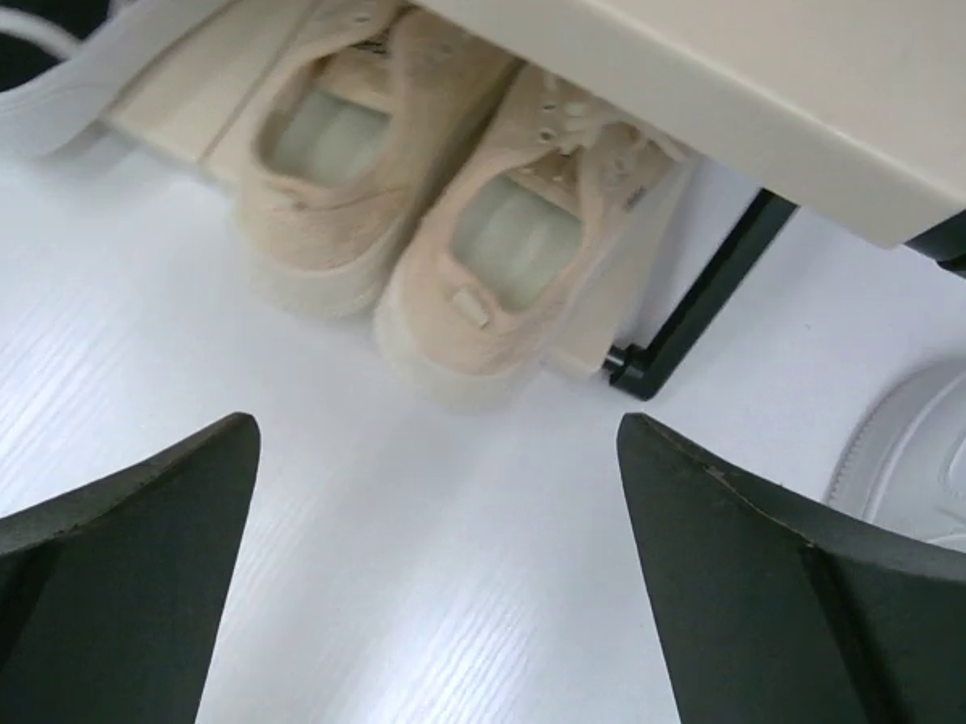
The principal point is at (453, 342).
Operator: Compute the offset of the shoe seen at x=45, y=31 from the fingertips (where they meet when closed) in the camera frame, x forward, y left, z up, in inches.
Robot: [4.5, 6.6, 6.0]
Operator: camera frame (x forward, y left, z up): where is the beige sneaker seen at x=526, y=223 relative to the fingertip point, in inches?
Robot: [5.0, -1.4, 2.8]
